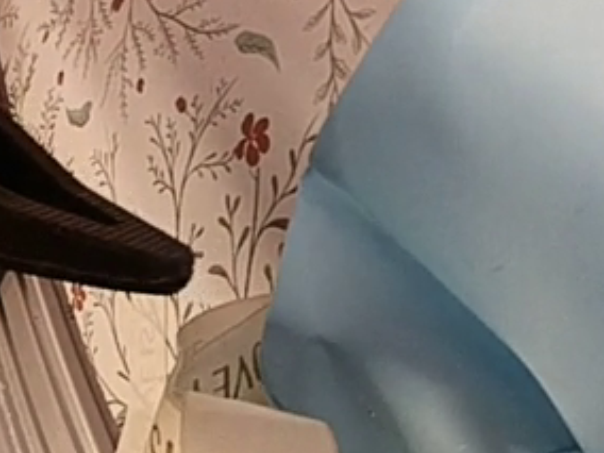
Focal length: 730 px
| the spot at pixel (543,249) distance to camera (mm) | 101 |
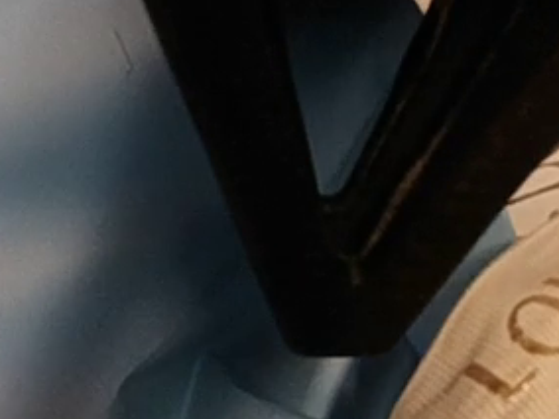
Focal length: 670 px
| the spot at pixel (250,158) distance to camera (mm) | 75 |
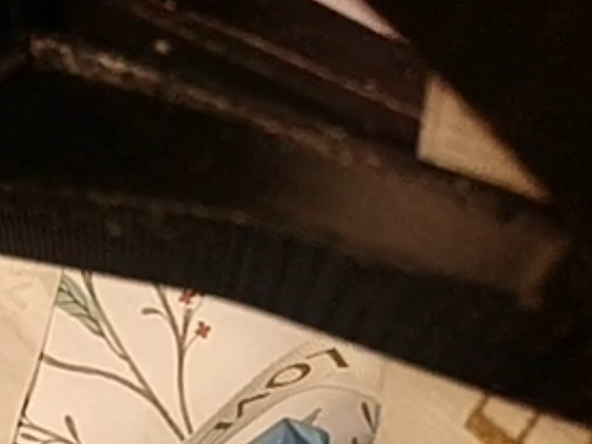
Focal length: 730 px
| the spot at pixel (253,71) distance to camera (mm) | 49 |
